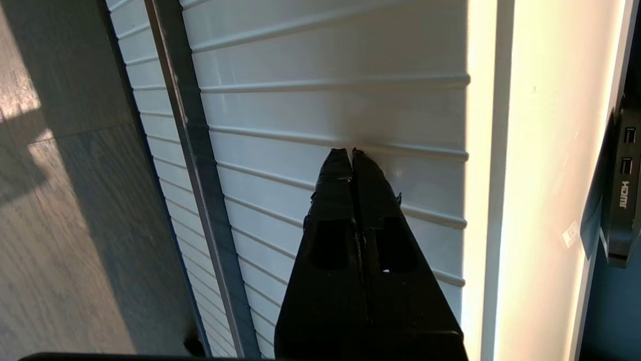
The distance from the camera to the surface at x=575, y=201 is 24 centimetres.
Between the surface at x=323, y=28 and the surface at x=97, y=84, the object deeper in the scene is the surface at x=97, y=84.
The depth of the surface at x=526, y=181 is 16 centimetres.
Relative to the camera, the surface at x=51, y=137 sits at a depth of 36 centimetres.
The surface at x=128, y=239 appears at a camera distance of 43 centimetres.
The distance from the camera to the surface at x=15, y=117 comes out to 34 centimetres.
